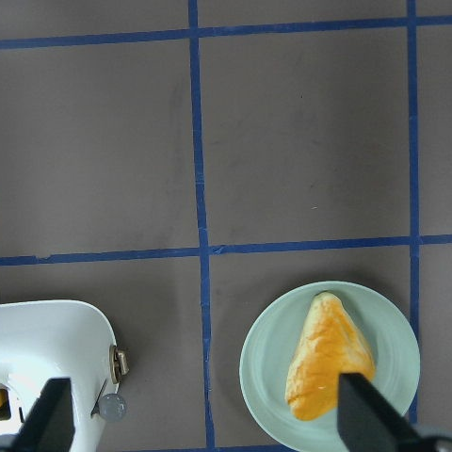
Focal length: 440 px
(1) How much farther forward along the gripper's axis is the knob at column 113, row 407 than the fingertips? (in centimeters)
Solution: Roughly 19.7 cm ahead of the tips.
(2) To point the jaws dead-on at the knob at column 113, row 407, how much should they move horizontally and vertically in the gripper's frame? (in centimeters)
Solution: Move 6.0 cm to the left and 11.3 cm down.
